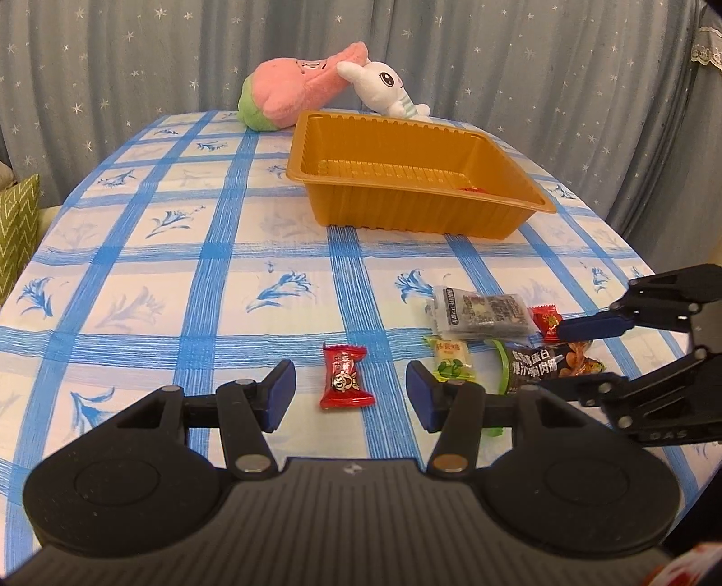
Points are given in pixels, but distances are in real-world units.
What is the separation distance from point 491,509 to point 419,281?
239mm

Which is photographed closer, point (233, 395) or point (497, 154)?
point (233, 395)

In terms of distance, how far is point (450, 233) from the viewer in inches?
13.28

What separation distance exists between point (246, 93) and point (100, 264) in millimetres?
385

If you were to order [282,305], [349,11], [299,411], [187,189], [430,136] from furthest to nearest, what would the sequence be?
[349,11]
[430,136]
[187,189]
[282,305]
[299,411]

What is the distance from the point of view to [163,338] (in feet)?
0.666

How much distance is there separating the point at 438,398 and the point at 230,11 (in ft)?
2.699

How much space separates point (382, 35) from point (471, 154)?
43.6 centimetres

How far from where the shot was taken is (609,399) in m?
0.127

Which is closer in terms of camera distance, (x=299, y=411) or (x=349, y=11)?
(x=299, y=411)

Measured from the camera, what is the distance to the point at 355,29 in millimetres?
573

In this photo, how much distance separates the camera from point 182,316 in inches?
8.66

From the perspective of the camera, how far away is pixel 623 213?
3.519ft

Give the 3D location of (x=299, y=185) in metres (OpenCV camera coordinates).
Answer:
(-0.062, -0.117, 0.381)

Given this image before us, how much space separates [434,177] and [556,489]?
44.1cm

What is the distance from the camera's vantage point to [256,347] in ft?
0.691

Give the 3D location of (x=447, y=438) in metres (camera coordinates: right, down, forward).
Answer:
(0.022, 0.035, 0.069)

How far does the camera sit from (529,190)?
0.328 meters

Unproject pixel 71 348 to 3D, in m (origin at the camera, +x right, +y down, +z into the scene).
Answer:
(-0.204, 0.046, 0.179)

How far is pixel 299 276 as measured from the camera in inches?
10.47

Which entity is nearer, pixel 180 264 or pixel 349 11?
pixel 180 264

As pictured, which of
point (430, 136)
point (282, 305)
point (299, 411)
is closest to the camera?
point (299, 411)

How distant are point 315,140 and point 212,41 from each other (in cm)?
48.2
